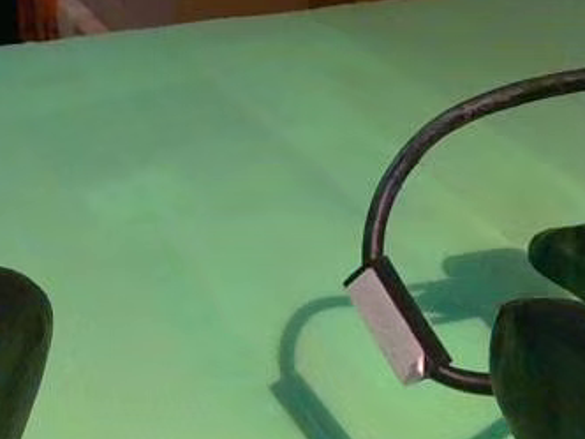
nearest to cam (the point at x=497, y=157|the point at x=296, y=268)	the point at x=296, y=268
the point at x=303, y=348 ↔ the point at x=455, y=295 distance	2.9 inches
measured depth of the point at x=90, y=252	11.2 inches
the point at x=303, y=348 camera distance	10.3 inches
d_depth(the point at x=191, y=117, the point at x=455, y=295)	3.2 inches
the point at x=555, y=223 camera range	13.9 inches
